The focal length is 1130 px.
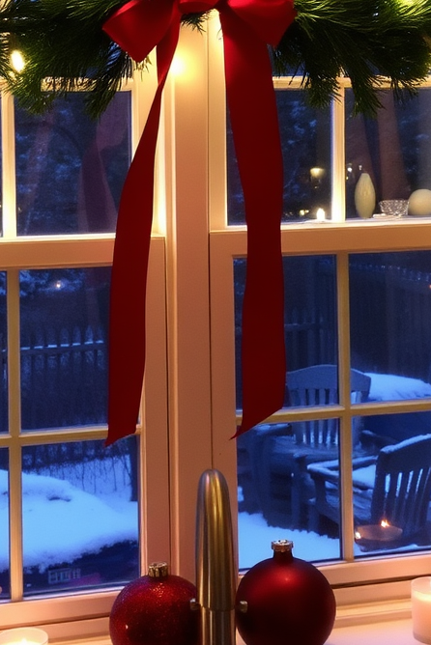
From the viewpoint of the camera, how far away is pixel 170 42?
151 cm

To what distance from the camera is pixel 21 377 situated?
5.86ft

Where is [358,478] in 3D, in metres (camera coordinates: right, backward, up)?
(0.24, -1.96, -0.26)

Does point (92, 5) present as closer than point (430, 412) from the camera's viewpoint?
Yes

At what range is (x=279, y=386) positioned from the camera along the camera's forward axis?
5.09 ft

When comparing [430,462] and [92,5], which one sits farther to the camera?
[430,462]

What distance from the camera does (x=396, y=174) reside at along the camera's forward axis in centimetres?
194

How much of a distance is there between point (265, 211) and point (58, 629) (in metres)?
0.75

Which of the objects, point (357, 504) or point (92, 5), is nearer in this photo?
point (92, 5)

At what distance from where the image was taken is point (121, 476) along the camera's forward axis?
6.06 ft

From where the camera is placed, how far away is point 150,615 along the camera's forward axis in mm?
1664

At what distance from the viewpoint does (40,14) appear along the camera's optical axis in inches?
60.8

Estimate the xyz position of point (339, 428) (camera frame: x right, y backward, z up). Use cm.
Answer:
(21, -194, -18)

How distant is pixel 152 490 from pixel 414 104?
2.59 feet

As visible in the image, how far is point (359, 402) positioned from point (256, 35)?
72 cm

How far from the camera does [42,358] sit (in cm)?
179

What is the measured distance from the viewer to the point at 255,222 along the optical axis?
155 centimetres

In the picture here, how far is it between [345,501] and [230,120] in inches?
27.5

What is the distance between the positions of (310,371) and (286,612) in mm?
408

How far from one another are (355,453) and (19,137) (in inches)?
30.6

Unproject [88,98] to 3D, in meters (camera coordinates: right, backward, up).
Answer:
(-0.18, -1.61, 0.32)
